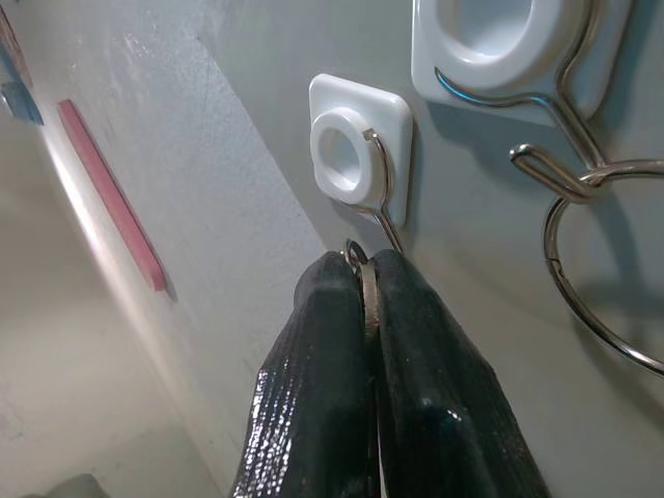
Of the surface at 210,157 and the surface at 351,156, the one in front from the camera's view is the surface at 351,156.
In camera coordinates, the surface at 417,327 has a depth of 67 mm.
In this image, the depth of the surface at 454,217 is roughly 108 mm.
Looking at the surface at 197,210 and the surface at 421,153, the camera sits closer to the surface at 421,153.
